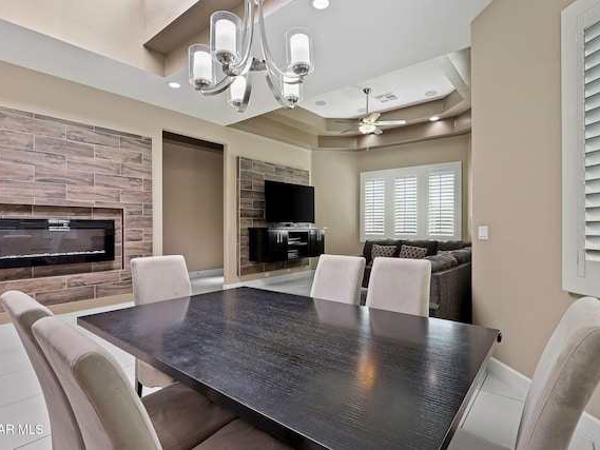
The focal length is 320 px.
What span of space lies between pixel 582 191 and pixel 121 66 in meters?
4.28

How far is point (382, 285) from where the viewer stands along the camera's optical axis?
204 cm

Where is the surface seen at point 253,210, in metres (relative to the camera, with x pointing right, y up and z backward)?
(-0.90, 0.29, -6.19)

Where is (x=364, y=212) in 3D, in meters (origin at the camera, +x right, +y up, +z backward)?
(1.60, 0.31, -7.78)

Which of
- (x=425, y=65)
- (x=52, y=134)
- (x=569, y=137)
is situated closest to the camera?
(x=569, y=137)

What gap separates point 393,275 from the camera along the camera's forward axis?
2016mm

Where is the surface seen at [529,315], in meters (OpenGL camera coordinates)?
(1.58, -0.62, -2.13)

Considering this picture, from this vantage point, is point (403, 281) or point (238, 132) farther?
point (238, 132)

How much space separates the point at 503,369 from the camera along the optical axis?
7.71ft

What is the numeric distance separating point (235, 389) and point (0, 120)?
4265 mm

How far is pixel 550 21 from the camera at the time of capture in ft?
6.48

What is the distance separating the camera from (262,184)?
6355 mm

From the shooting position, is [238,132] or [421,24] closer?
[421,24]

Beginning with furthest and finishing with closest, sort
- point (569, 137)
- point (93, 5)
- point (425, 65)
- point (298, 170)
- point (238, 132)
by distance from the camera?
1. point (298, 170)
2. point (238, 132)
3. point (425, 65)
4. point (93, 5)
5. point (569, 137)

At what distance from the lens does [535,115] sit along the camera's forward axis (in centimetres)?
210

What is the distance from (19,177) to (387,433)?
448cm

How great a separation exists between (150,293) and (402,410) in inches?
74.7

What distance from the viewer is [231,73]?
1.87 metres

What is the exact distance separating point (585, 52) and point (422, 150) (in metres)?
5.47

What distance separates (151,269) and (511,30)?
123 inches

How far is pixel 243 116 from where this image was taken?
17.0ft

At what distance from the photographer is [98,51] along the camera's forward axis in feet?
10.7

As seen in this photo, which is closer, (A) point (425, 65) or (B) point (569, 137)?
(B) point (569, 137)
